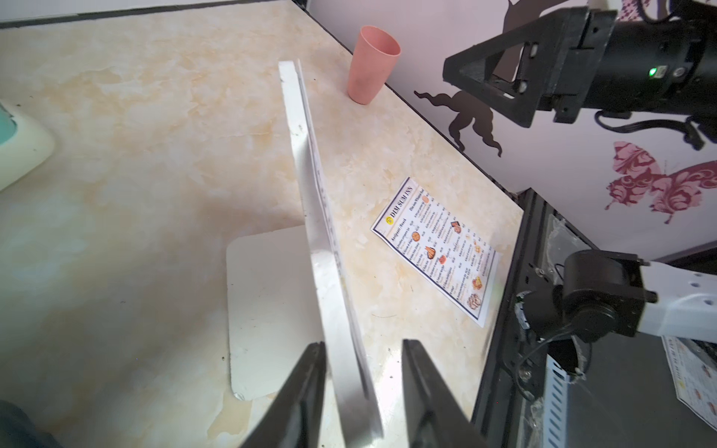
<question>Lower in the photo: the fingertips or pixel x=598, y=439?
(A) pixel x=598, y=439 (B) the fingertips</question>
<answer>A</answer>
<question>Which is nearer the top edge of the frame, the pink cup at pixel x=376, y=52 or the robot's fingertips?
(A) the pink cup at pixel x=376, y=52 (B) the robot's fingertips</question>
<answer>A</answer>
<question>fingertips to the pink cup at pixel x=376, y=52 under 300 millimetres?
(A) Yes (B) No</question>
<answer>B</answer>
